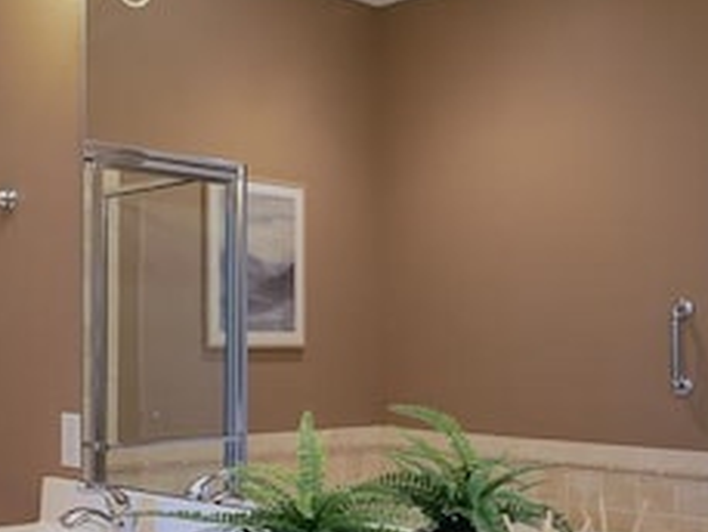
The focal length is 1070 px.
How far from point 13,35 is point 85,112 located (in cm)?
35

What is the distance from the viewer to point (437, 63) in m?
1.73

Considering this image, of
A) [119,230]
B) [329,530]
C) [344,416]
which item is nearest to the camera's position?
[329,530]

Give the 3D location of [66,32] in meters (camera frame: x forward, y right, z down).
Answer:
(2.22, -0.61, -0.49)

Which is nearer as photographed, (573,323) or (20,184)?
(573,323)

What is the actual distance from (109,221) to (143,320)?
0.22 metres

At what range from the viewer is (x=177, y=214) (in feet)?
6.71

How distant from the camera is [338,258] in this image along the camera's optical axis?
181 centimetres

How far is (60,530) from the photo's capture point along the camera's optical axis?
2095 mm

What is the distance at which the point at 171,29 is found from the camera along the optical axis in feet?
6.78

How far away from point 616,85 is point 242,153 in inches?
25.7

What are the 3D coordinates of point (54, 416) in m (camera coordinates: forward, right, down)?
(2.21, -0.64, 0.32)

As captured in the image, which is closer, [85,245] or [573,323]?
[573,323]

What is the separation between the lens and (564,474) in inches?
61.6

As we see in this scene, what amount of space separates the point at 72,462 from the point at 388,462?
814 mm

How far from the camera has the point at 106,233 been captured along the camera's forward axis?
7.07ft

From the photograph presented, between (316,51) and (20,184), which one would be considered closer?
(316,51)

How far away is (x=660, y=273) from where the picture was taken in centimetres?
152

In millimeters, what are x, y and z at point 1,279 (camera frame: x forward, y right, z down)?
(2347, -804, 30)

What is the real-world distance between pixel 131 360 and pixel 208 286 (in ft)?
0.86

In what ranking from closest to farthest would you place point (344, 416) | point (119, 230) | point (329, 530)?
1. point (329, 530)
2. point (344, 416)
3. point (119, 230)

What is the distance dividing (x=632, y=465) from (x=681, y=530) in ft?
0.37

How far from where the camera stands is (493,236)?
1672mm
